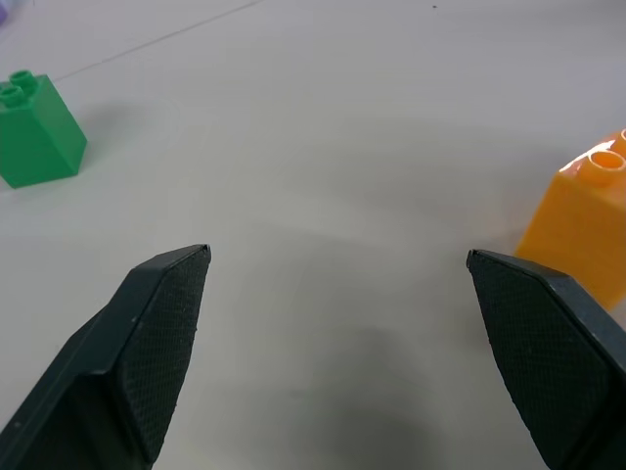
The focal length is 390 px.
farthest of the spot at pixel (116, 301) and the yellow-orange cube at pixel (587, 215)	the yellow-orange cube at pixel (587, 215)
